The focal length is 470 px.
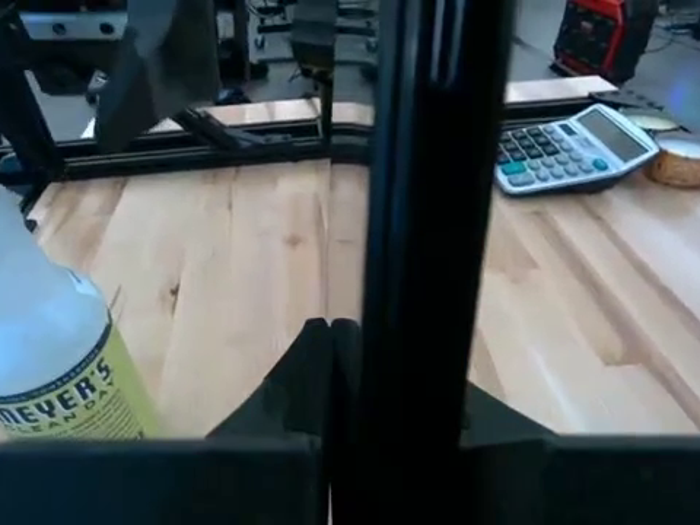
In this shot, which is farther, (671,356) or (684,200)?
(684,200)

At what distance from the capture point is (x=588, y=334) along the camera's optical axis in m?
0.36

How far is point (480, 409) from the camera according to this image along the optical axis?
6.8 centimetres

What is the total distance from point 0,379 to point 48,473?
18.9cm

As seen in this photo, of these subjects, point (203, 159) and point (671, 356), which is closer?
point (671, 356)

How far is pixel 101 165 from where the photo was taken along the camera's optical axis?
0.53 m

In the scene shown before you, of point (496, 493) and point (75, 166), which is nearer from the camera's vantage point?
point (496, 493)

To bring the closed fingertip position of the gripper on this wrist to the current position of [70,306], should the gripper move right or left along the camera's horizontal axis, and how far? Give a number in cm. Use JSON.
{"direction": "left", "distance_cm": 12.2}

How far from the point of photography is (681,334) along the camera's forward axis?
1.169 ft

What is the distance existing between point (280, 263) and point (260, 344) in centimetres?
9.3

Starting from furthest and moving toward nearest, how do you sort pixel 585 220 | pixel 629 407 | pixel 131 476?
pixel 585 220
pixel 629 407
pixel 131 476

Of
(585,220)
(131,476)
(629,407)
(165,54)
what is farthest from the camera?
(585,220)

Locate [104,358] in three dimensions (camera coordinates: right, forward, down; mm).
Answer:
(-114, 208, 44)

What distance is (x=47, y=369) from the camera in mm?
185

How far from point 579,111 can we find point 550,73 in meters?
2.32

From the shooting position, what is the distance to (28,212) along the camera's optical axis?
1.570 ft

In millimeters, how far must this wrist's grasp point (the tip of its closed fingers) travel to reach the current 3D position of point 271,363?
238

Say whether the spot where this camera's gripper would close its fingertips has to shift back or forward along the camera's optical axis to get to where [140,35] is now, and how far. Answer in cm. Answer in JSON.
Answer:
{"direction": "forward", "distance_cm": 6.3}

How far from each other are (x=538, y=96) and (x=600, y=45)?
213.7 centimetres

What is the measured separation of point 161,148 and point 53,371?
0.44 m

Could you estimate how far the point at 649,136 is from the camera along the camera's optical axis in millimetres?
514

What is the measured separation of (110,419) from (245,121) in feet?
1.63

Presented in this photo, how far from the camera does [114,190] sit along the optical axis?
51.3 centimetres

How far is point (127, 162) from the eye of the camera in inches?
20.76

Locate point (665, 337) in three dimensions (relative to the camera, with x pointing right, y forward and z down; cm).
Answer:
(22.2, 35.4, 5.3)

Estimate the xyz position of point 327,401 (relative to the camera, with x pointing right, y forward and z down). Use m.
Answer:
(-0.003, 0.067, 0.020)

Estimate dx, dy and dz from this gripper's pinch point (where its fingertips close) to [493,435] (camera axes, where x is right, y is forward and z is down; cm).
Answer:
(1.8, -4.9, 0.3)
